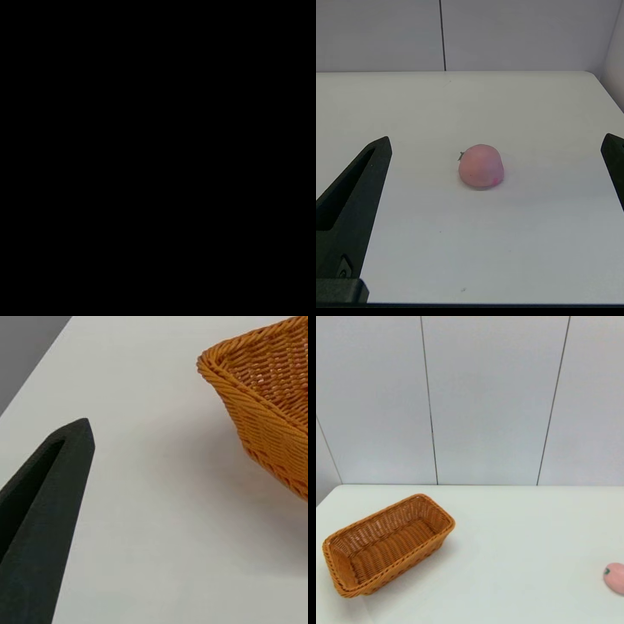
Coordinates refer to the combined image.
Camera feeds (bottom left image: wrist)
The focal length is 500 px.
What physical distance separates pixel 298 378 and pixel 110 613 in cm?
29.0

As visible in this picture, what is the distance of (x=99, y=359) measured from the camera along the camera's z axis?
1.876 ft

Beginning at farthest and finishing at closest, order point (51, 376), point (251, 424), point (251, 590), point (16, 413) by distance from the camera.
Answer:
point (51, 376)
point (16, 413)
point (251, 424)
point (251, 590)

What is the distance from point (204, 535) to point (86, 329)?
0.353 m

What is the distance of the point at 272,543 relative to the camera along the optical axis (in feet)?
1.205

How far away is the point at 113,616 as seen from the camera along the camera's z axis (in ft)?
1.097

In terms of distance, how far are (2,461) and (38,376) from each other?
0.136 metres

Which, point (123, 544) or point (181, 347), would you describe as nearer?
point (123, 544)

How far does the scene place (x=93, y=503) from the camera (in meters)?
0.410

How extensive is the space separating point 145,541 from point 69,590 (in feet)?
0.206

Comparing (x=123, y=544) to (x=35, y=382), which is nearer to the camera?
(x=123, y=544)

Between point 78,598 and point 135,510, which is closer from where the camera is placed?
point 78,598

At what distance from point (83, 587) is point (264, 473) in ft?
0.582

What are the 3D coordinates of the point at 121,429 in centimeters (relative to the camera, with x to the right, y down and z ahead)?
(-2.8, -3.8, 47.8)

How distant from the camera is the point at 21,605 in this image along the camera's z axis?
83mm

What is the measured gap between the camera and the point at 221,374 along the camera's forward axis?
15.00 inches

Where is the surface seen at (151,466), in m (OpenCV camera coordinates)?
(0.000, -0.003, 0.437)

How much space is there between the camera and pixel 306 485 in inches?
14.74

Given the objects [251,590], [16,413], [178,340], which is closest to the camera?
[251,590]

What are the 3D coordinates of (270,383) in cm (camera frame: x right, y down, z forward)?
(11.2, -8.2, 45.9)

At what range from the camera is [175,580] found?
0.351 m

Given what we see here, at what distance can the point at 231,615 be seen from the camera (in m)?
0.327
